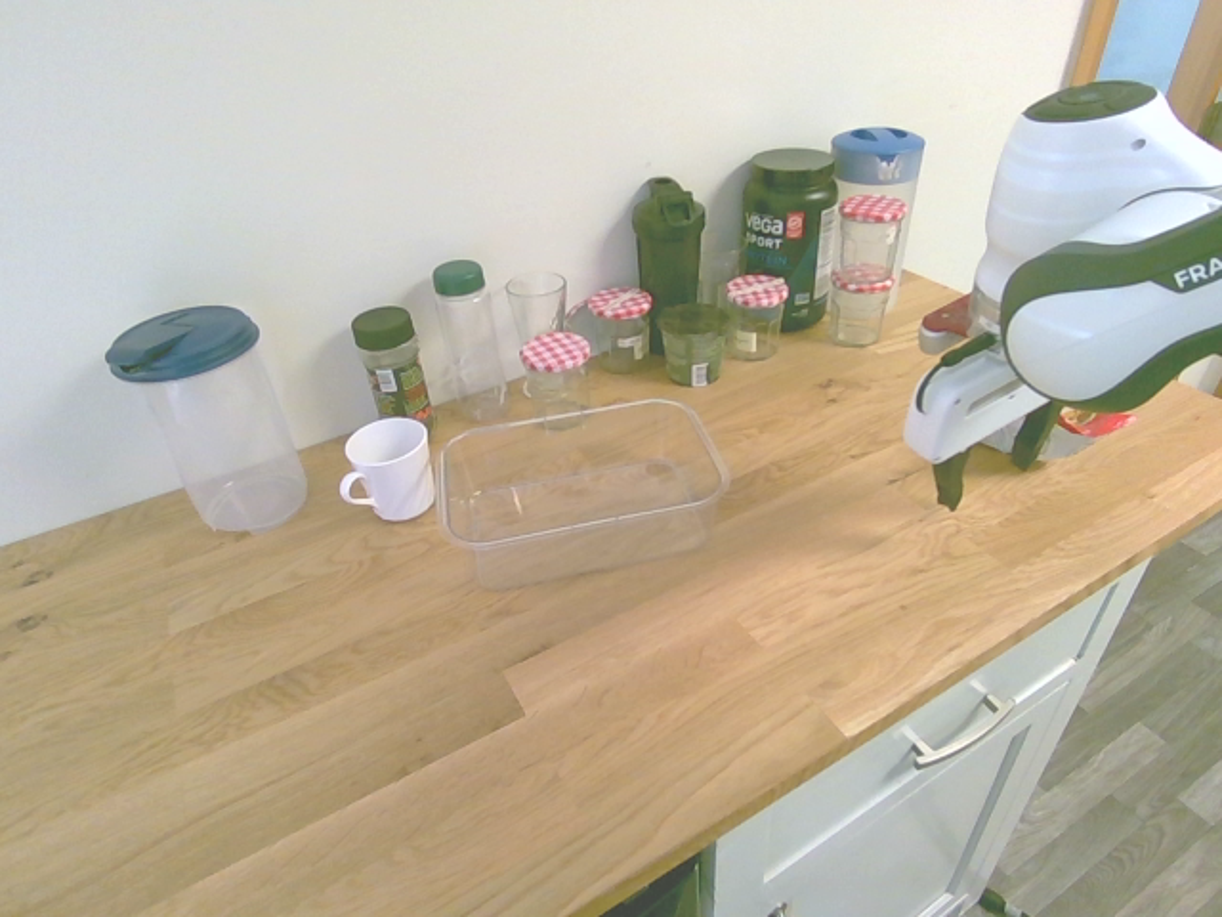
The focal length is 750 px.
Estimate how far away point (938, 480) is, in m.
0.645
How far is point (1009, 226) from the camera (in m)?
0.482
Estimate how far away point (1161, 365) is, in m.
0.367
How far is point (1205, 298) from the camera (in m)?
0.339
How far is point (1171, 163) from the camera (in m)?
0.414
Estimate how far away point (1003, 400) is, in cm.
56.9
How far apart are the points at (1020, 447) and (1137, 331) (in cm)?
33.3
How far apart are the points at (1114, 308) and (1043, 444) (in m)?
0.319
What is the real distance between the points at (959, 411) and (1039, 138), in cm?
18.8
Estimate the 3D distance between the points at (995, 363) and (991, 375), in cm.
0.9
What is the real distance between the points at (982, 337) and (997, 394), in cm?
5.2
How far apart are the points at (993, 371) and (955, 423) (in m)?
0.045
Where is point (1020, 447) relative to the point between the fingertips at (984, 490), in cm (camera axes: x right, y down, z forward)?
3.0, -3.8, -0.6
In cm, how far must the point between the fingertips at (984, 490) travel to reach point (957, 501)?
5.3
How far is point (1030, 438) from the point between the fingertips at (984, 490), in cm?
5.9
